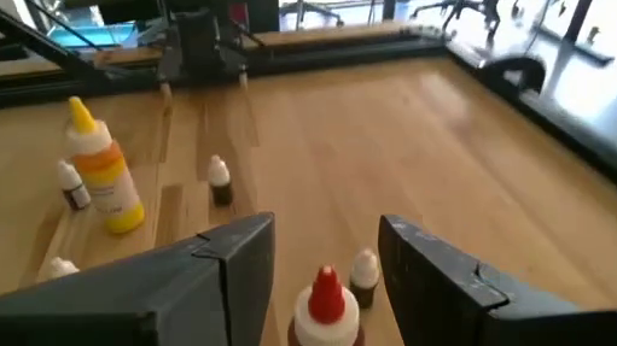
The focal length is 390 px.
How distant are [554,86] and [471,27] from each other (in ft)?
3.331

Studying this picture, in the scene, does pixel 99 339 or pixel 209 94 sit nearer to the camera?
pixel 99 339

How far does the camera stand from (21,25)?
46.5 cm

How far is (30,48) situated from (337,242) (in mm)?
464

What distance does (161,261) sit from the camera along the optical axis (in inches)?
2.57

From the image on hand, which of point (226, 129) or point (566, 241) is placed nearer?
point (566, 241)

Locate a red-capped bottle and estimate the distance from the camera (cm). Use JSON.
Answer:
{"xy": [325, 314], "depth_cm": 15.5}

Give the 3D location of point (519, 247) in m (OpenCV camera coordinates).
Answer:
(0.165, 0.058, 0.312)

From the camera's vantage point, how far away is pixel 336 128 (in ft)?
1.492

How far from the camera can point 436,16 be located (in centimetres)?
313.4

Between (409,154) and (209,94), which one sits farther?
(209,94)

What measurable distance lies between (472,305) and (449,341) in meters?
0.012

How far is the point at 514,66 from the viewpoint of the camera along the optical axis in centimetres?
51.3

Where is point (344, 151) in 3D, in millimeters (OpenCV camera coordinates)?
(38, -23, 420)

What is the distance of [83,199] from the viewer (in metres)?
0.354

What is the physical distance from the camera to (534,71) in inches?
20.21

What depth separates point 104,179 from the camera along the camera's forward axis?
0.967 feet

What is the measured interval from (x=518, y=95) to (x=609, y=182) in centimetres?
15.1
